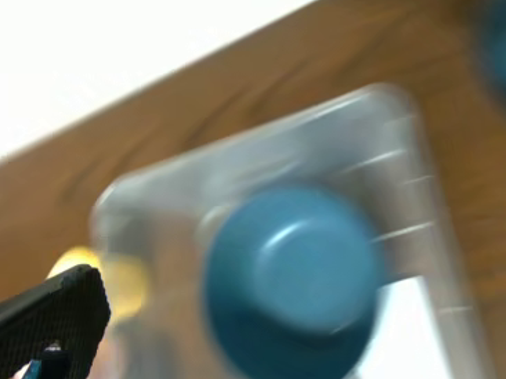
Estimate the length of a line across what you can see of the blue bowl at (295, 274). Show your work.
True size ≈ 14.6 cm
Edges: (206, 265), (376, 309)
Size in the image = √((376 - 206)² + (309 - 265)²) = 176 px
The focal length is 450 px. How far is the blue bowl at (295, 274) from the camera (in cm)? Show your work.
Depth = focal length × true size / size in the image = 450 × 14.6 / 176 = 37.3 cm
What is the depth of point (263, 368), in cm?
35.9
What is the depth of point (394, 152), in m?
0.421
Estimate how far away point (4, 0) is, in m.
0.385
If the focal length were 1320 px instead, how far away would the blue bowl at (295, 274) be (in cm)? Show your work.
Depth = focal length × true size / size in the image = 1320 × 14.6 / 176 = 109.5 cm
